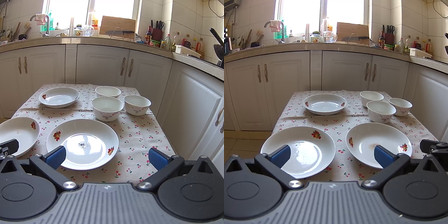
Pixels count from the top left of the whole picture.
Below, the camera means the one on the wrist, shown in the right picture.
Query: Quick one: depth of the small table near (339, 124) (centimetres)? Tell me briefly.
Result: It's 44.0 cm away.
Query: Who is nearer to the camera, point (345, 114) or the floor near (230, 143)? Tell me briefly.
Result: Point (345, 114) is closer.
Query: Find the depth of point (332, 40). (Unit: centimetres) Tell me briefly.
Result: Somewhere near 86.2 cm.
